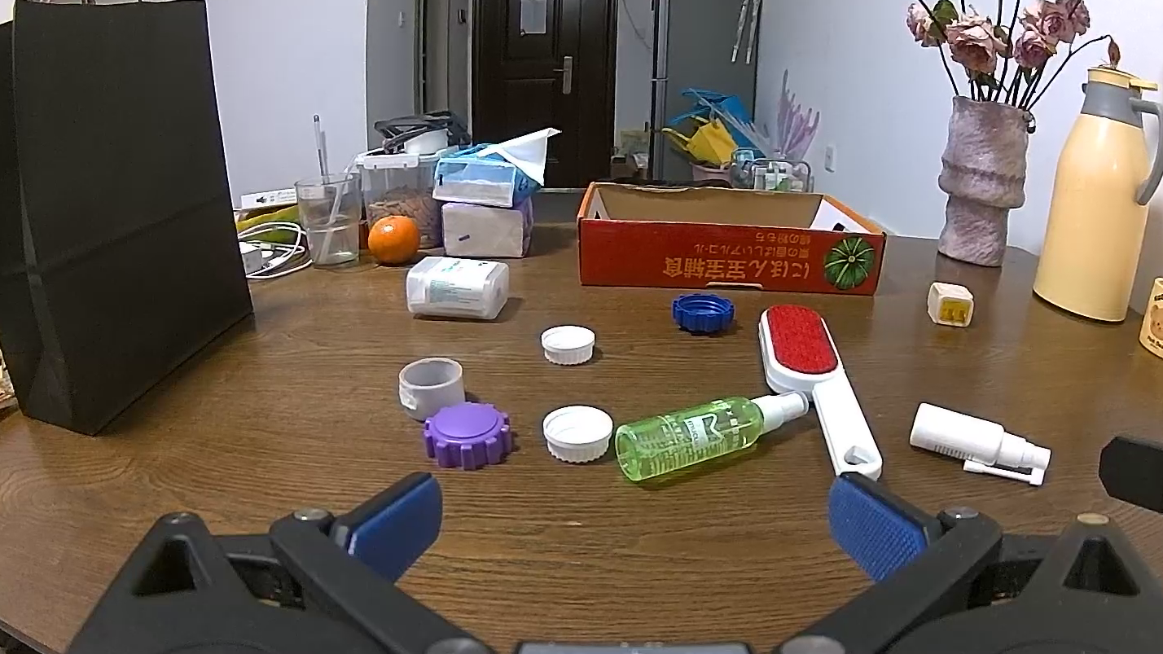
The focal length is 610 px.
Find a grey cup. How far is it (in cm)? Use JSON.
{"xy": [430, 386], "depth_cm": 40.5}
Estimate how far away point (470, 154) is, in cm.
68.6
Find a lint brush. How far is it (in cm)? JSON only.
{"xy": [811, 384], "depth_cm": 40.7}
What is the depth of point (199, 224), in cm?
44.6
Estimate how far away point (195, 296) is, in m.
0.45
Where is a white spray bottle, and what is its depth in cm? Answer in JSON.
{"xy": [978, 442], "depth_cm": 33.7}
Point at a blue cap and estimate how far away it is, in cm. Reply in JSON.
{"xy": [703, 313], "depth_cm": 51.7}
